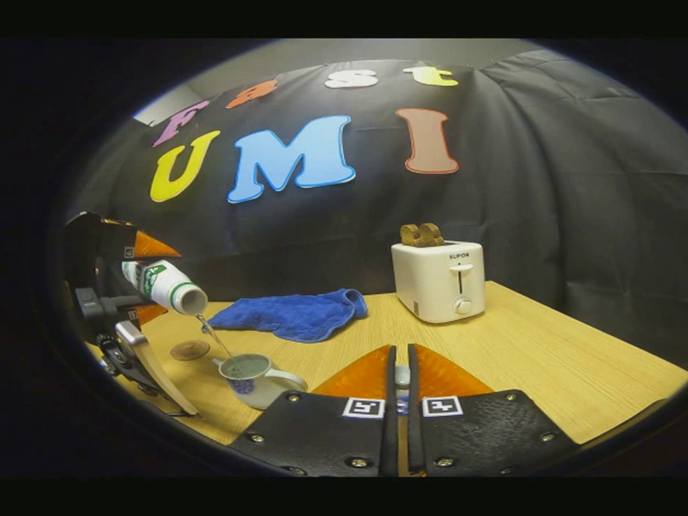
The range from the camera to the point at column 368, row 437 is 0.050 m.
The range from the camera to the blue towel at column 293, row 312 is 0.480 m.
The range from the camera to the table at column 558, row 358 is 0.165 m.
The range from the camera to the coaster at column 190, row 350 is 0.339 m.
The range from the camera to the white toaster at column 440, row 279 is 0.335 m.
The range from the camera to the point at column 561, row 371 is 0.141 m.
